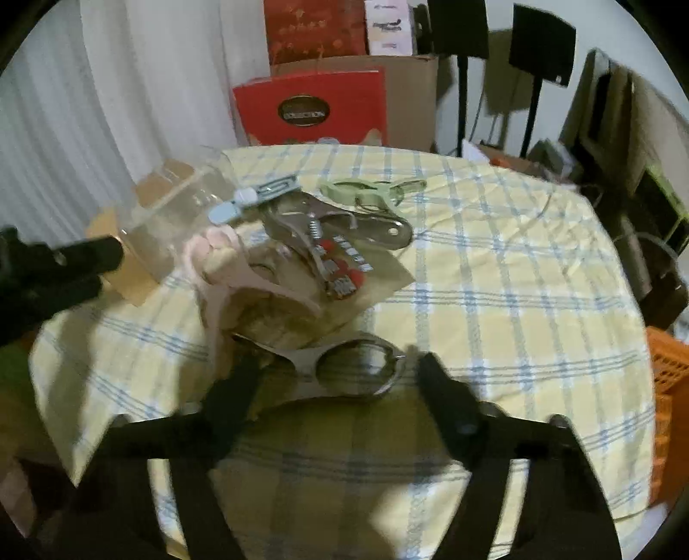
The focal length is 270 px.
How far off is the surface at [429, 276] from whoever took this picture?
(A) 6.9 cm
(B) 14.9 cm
(B)
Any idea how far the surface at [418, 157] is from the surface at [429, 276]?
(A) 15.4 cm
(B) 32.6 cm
(A)
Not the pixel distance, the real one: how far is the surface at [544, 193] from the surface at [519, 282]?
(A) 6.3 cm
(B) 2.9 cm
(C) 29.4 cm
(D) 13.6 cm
(D)
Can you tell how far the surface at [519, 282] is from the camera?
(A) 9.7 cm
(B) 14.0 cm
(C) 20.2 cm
(B)
